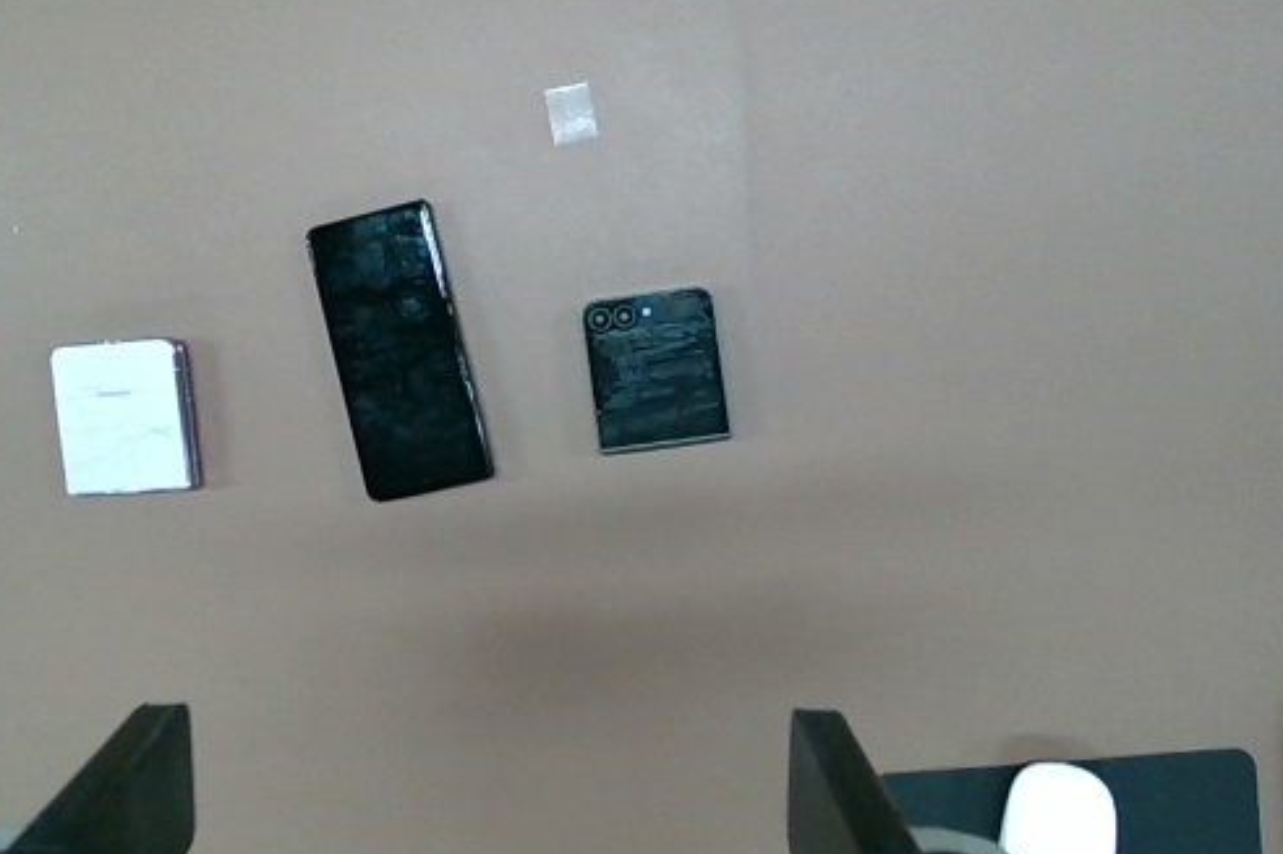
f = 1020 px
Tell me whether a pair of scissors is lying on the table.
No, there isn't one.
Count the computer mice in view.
One.
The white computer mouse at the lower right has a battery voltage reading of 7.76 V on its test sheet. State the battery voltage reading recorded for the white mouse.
The white mouse's recorded battery voltage reading is 7.76 V.
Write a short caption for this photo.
Phones laid out on a brown surface
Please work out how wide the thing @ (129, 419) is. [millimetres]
79 mm
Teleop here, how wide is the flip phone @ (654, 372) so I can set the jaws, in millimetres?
69 mm
